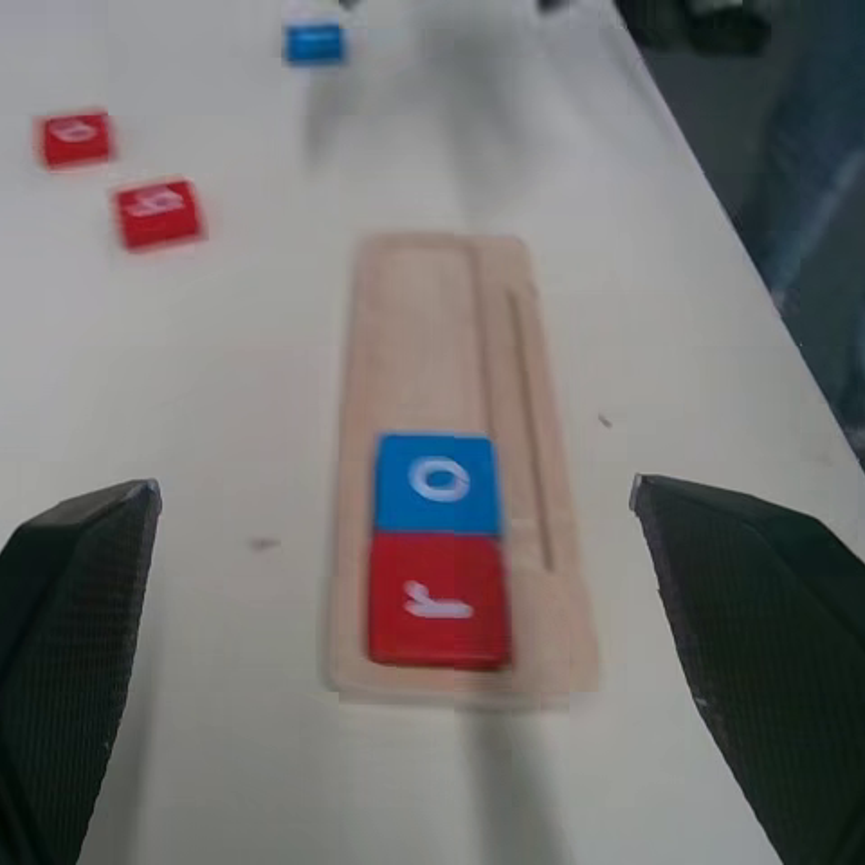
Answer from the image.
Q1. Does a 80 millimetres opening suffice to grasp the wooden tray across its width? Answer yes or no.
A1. Yes.

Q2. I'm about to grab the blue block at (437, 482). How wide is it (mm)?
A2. About 30 millimetres.

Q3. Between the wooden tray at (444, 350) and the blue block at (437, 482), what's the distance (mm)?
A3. About 60 millimetres.

